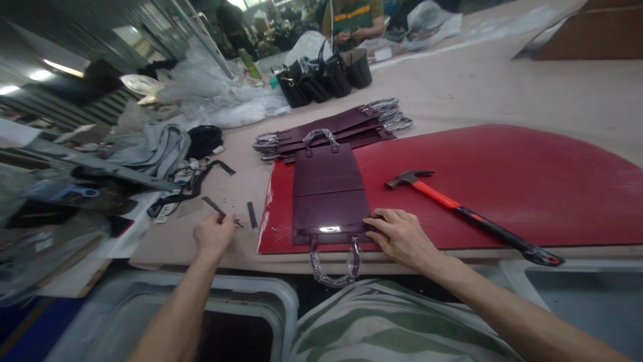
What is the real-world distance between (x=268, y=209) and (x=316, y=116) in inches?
23.00

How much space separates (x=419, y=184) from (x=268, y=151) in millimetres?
494

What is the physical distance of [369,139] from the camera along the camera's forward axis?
0.505 meters

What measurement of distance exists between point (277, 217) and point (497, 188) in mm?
486

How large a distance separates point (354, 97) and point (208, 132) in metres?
0.720

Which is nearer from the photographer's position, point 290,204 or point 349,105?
point 290,204

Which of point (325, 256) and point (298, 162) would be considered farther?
point (298, 162)

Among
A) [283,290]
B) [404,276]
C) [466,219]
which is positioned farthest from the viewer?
[283,290]

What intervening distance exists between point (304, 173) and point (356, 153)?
173 millimetres

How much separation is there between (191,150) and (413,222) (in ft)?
2.996

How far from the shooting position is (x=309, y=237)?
1.154ft

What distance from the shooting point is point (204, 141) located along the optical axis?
743 millimetres

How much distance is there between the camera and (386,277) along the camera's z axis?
1.163 ft

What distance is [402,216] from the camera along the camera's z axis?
0.975ft

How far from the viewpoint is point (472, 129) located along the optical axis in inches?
16.50

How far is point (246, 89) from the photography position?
2.671 feet

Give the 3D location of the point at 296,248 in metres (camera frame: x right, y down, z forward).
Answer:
(-0.040, 0.196, 0.351)

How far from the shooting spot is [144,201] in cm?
56.5

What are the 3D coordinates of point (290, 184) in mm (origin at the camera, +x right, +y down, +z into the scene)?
(-68, 14, 466)

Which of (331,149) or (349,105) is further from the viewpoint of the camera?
(349,105)

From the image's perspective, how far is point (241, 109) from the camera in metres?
0.785

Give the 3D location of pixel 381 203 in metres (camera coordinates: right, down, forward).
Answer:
(0.156, 0.066, 0.366)

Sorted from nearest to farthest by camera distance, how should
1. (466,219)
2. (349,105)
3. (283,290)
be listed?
(466,219) < (283,290) < (349,105)
